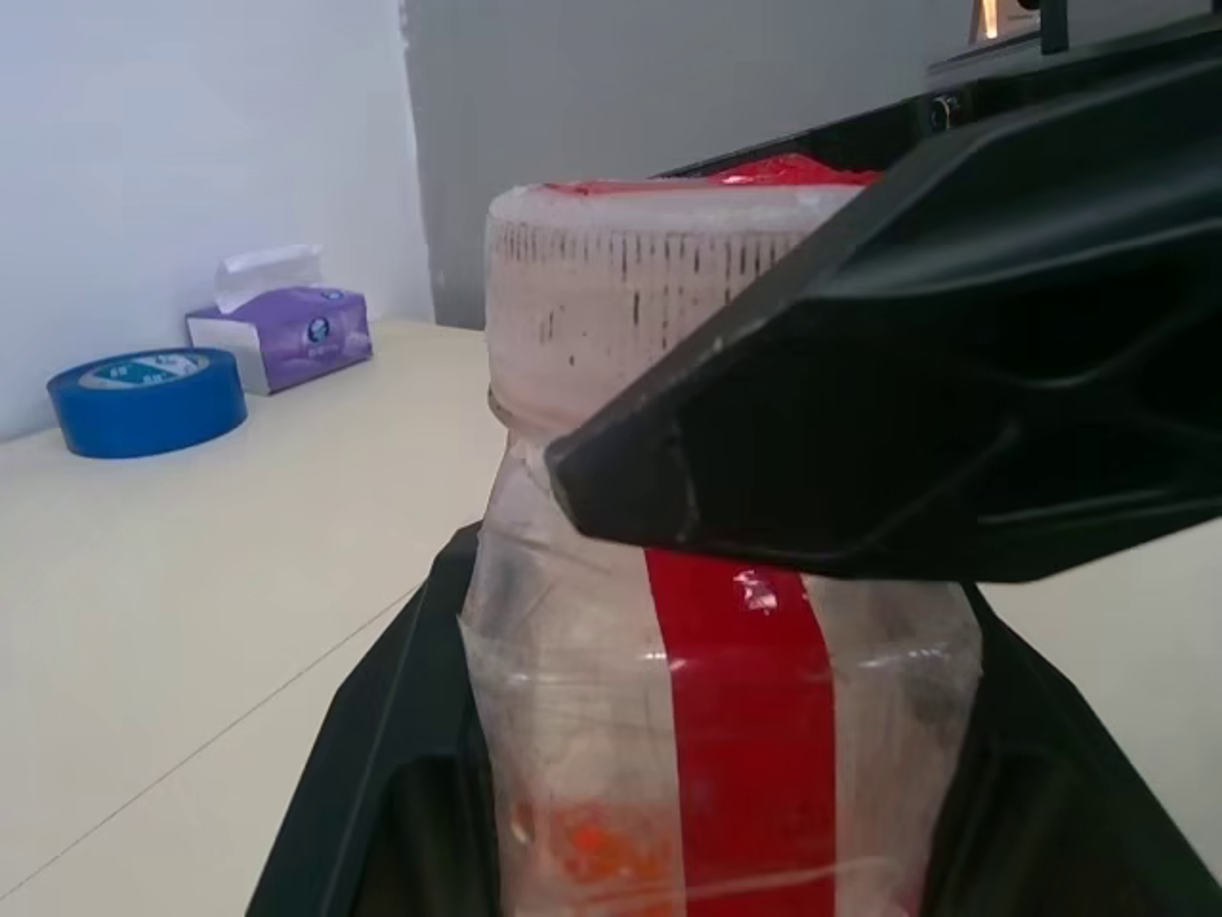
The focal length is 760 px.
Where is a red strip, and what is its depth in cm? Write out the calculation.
Location: (736, 709)
Edges: (677, 741), (832, 723)
Apparent size = sqrt((832 - 677)^2 + (741 - 723)^2) = 156 px
True size ≈ 1.2 cm
Distance from the camera = focal length * true size / apparent size = 760 * 1.2 / 156 = 5.8 cm
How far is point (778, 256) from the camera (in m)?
0.06
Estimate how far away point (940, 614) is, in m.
0.06
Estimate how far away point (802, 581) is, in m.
0.06
